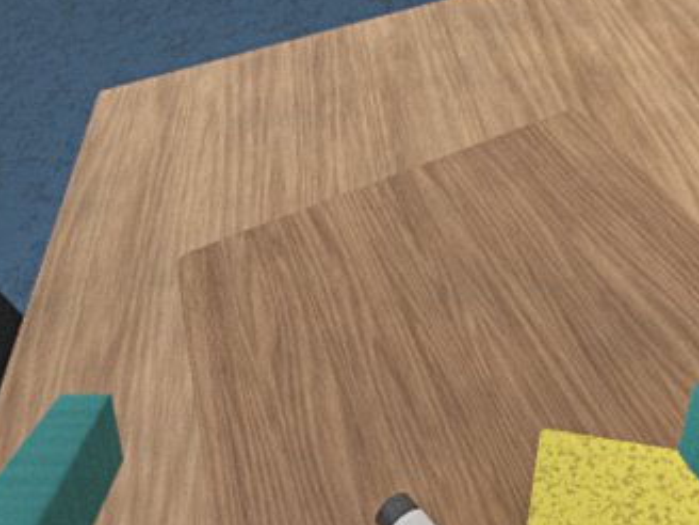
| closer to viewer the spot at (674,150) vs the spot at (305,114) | spot at (674,150) |
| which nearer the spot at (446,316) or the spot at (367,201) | spot at (446,316) |
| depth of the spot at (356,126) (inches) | 18.8 |
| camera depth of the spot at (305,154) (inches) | 18.4 |
